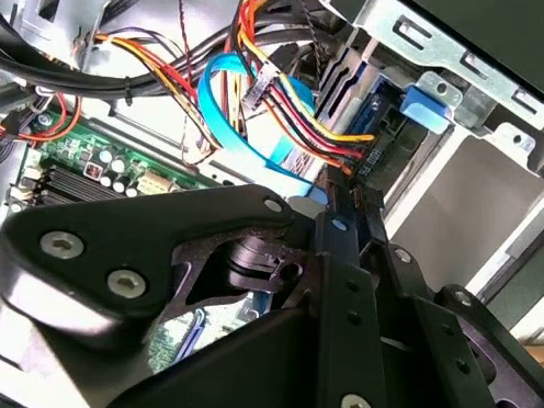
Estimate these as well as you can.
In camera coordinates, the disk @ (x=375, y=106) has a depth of 161 mm.
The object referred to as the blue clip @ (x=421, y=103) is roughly 18 mm long.
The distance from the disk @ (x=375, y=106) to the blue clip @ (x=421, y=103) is 18 mm.
